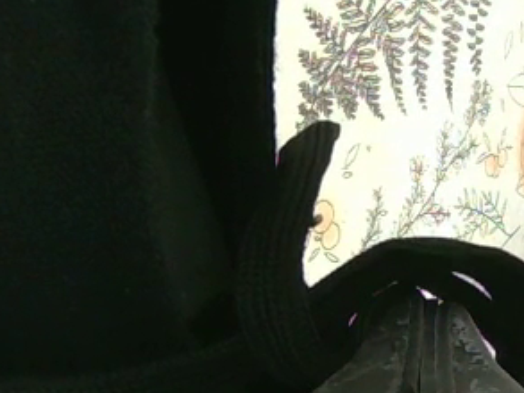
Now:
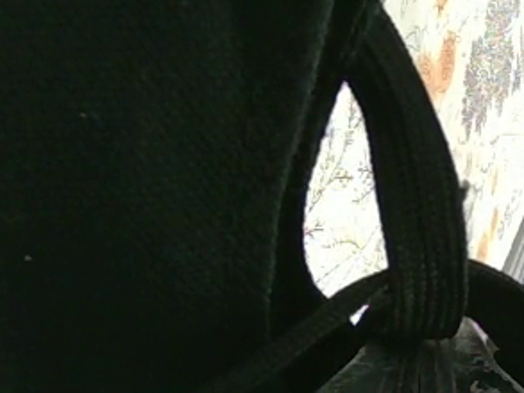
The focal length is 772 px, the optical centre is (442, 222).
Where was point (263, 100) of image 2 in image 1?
[109, 82]
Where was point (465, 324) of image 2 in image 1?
on the gripper
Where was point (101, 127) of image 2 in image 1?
out of view
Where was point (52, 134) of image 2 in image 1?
out of view
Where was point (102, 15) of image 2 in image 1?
out of view
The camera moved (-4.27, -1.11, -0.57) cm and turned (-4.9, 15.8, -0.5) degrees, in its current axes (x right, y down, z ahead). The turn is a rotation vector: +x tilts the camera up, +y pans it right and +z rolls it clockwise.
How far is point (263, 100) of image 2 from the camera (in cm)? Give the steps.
Match in image 1: (109, 82)
Lens distortion: small
With the camera's turn undone = (109, 82) rotated by (4.9, -15.8, 0.5) degrees = (-196, -26)
Disparity in x = -196 - 263 = -459 px
Pixels from centre = -196 - 442 = -638 px
Depth = (focal length × move right - pixels from centre × move ahead) / disparity = (772 × (-4.27) - (-638) × (-0.57)) / (-459) = (-3296.44 - 363.66) / (-459) = -3660.1 / (-459) = 8.0 cm
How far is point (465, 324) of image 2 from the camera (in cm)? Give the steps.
Match in image 1: it moves with the camera, so can't triangulate
Estimated depth ≈ 11.9 cm
